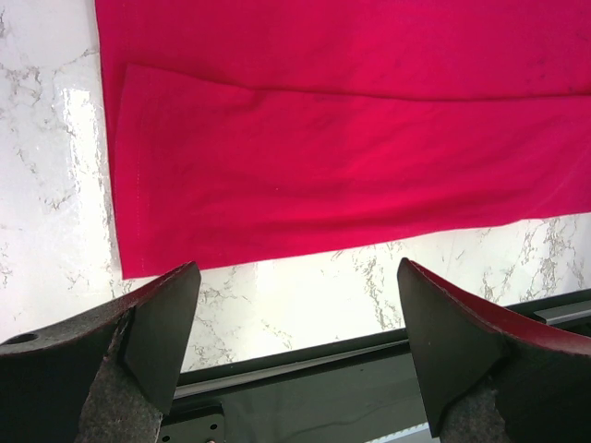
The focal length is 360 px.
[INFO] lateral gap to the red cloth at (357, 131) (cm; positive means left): -4.7
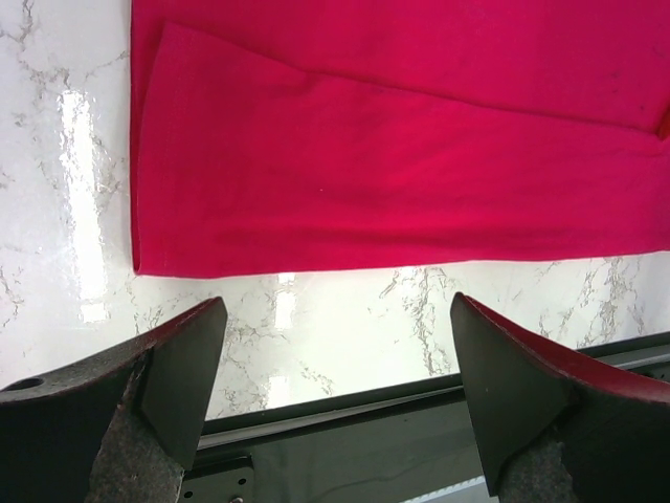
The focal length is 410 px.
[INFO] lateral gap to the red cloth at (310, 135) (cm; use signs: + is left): 1.7
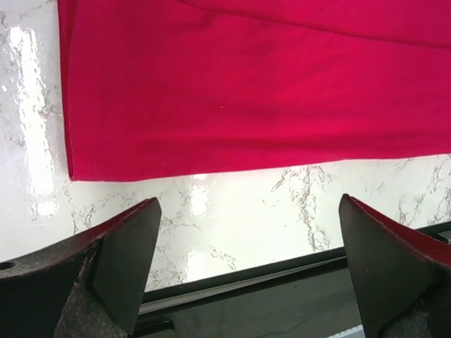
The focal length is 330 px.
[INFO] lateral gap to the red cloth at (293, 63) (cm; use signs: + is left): -3.9
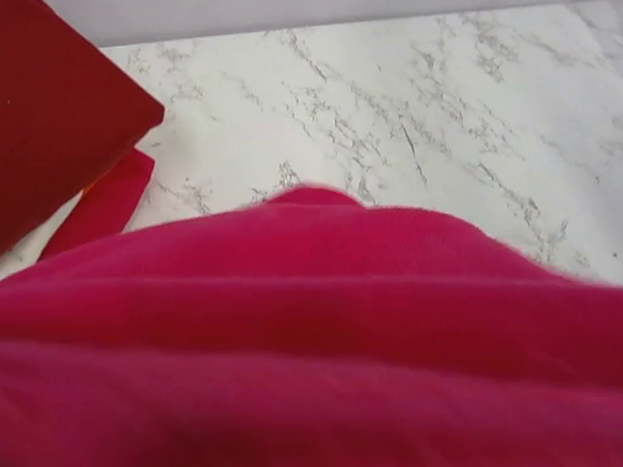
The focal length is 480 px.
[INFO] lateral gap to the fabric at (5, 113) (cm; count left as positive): 21.7
